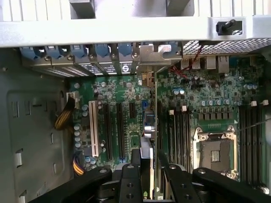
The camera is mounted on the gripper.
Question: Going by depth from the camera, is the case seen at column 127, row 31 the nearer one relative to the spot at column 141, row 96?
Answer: Yes.

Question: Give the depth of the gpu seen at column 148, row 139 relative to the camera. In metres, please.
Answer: 0.149 metres.

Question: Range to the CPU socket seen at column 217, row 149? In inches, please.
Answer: 10.9 inches.

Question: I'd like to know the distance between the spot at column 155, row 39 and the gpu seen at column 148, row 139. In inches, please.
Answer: 3.3 inches.

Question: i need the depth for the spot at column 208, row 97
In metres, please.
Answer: 0.274 metres.

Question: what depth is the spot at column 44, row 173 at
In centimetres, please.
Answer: 18.3 centimetres.

